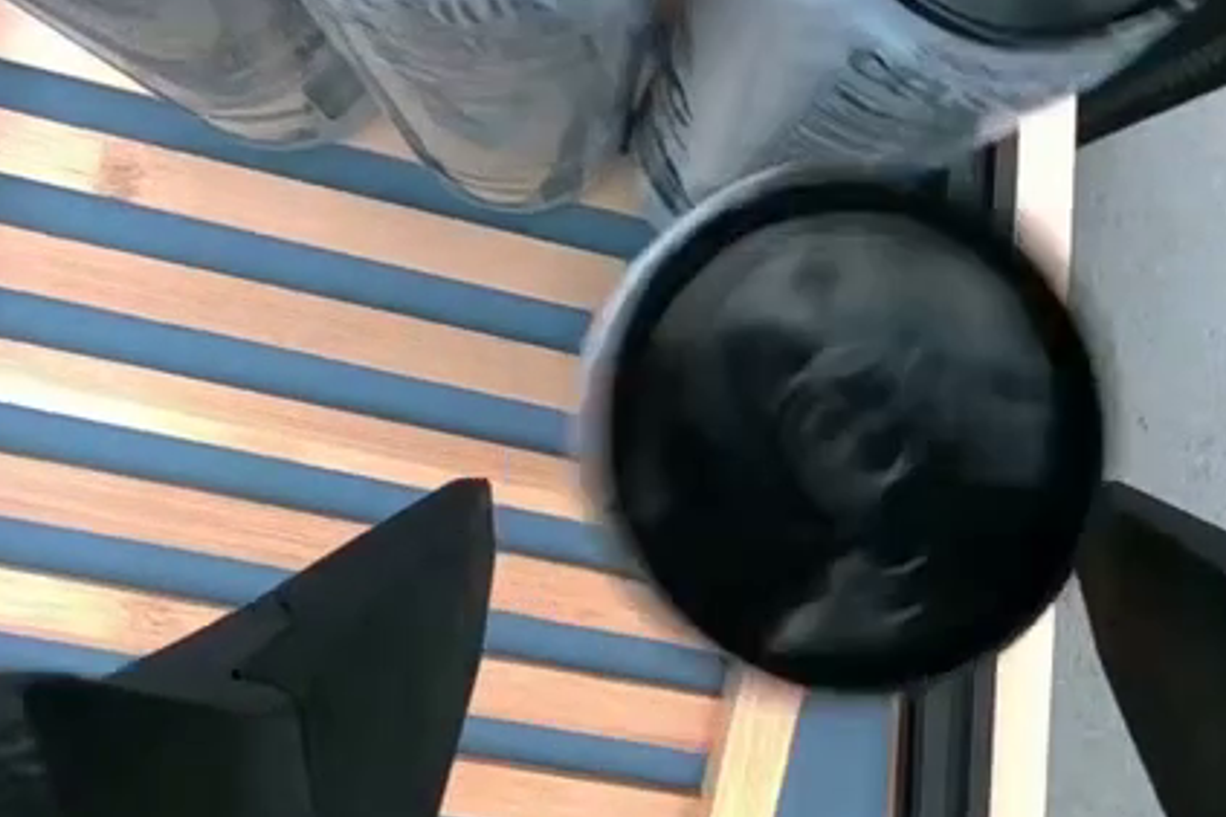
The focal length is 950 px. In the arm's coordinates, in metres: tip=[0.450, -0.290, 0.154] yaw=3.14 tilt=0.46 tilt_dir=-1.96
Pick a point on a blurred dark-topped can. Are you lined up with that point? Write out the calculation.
Blurred dark-topped can: at (841, 430)
Where the gripper would land: (792, 525)
Error right in the image ≈ 0.000 m
Error up in the image ≈ 0.011 m
Image right, in the arm's axes = (cos(yaw), sin(yaw)) = (cos(3.14), sin(3.14)) = (-1.000, 0.002)
Image up, in the arm's axes = (-sin(yaw), cos(yaw)) = (-0.002, -1.000)
Move = error right · image right + error up · image up = 0.000 · (-1.000, 0.002) + 0.011 · (-0.002, -1.000) = (0.000, -0.011) m
New position = tip + move = (0.450, -0.290) + (0.000, -0.011) = (0.450, -0.301) m
Length of the move = √(0.000² + (-0.011)²) = 0.011 m
Lined up (within 0.02 m)? 0.011 < 0.02, so yes
